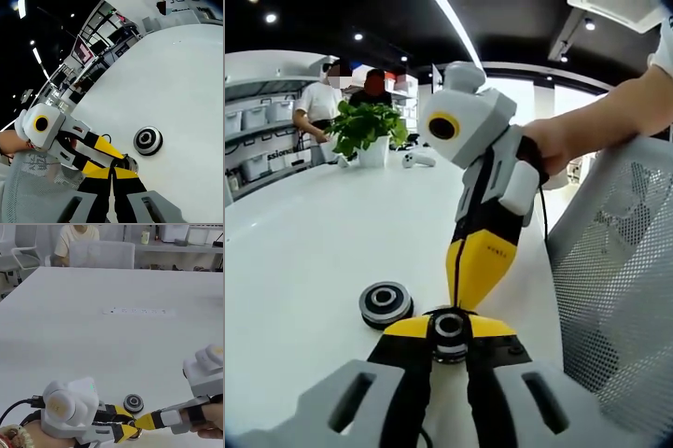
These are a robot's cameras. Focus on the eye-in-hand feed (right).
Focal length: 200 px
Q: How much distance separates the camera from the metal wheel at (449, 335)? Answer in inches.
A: 4.1 in
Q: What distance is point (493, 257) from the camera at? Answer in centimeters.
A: 10.8 cm
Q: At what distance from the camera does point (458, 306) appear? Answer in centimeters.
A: 10.9 cm
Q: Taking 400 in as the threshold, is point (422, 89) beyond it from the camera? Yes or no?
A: No
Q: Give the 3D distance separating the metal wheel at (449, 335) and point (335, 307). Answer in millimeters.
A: 112 mm
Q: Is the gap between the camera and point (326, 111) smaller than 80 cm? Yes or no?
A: No
